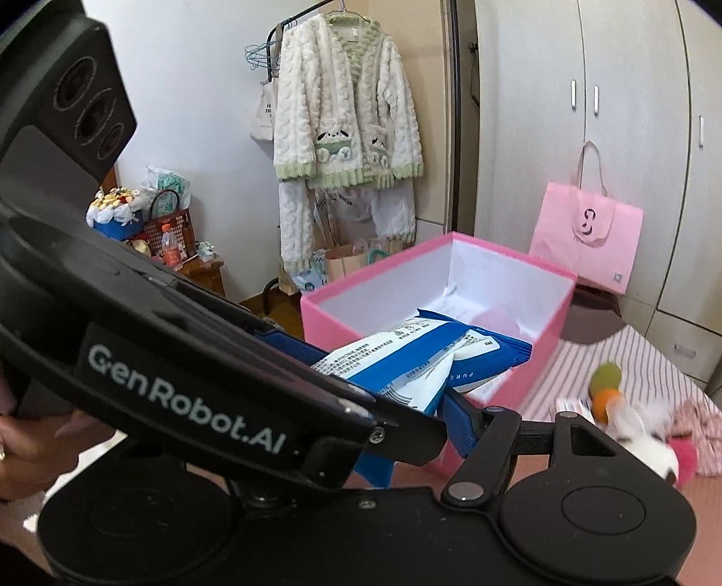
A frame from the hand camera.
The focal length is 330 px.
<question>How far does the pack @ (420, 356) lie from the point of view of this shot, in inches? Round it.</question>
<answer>I'd estimate 6 inches.</answer>
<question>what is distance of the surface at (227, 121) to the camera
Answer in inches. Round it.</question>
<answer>It's about 49 inches away.</answer>
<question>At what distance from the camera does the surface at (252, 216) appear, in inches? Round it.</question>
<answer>About 60 inches.</answer>
